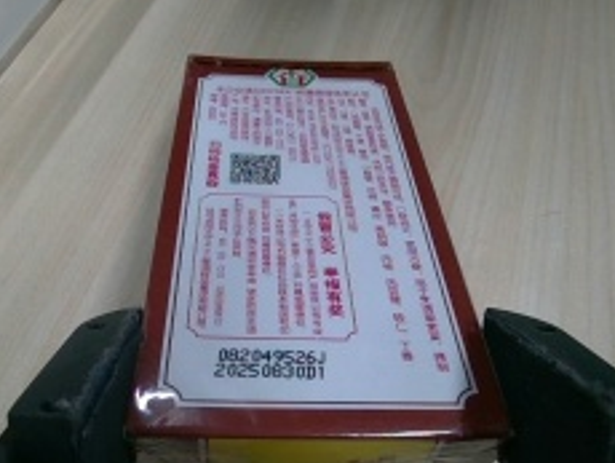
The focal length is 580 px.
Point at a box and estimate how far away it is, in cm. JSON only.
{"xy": [319, 386], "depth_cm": 8.0}
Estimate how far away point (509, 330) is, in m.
0.083
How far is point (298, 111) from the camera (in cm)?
14.0
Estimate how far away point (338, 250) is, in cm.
9.9
